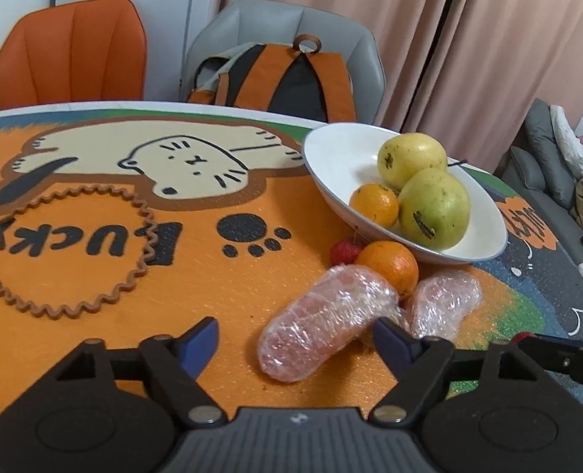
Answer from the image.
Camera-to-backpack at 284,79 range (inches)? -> Around 23.4 inches.
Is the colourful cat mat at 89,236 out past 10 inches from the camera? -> No.
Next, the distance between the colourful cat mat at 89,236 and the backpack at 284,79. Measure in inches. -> Around 21.0 inches.
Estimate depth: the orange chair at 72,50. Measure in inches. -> Around 24.0 inches.
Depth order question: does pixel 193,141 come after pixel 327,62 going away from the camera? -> No.
